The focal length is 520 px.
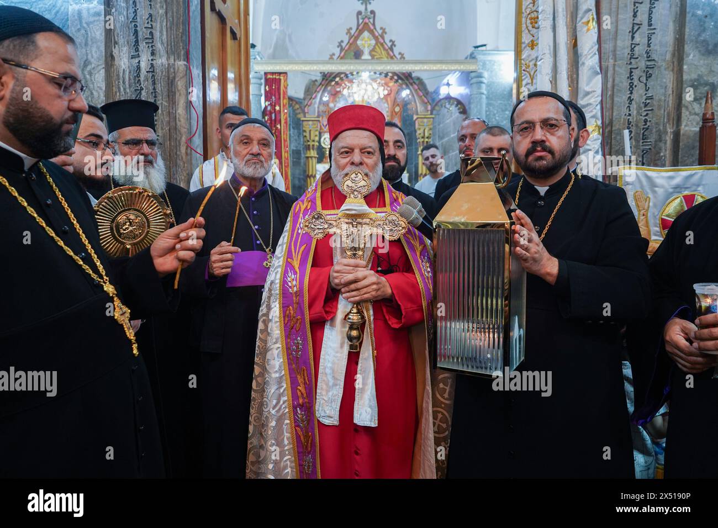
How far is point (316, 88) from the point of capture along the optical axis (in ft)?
51.4

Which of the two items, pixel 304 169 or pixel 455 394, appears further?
pixel 304 169

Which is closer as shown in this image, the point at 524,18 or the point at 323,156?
the point at 524,18

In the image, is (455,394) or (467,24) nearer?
(455,394)

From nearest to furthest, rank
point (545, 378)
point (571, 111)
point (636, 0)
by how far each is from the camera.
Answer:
point (545, 378)
point (571, 111)
point (636, 0)

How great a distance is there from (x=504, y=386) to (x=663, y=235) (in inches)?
110

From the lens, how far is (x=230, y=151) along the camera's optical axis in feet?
12.0

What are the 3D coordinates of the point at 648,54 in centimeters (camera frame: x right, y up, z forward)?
(287, 207, 510)

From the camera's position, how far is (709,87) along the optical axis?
4996mm

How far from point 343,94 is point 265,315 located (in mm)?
14169

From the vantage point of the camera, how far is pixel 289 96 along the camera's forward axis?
16062 mm

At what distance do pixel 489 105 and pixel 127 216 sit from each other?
1249cm

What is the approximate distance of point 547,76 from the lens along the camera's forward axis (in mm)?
5336

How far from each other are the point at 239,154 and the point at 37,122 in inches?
76.1

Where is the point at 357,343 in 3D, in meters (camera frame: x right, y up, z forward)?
(-0.01, -0.39, 2.53)

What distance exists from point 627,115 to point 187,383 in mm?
4794

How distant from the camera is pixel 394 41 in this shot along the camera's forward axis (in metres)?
17.1

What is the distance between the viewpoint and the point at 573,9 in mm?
5309

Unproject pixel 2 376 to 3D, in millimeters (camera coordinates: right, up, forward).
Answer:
(-1043, -330, 1508)

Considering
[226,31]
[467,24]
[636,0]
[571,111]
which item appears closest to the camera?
[571,111]

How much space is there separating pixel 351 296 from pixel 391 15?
676 inches

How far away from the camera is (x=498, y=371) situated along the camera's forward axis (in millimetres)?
1914

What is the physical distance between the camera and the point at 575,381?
2.34 metres
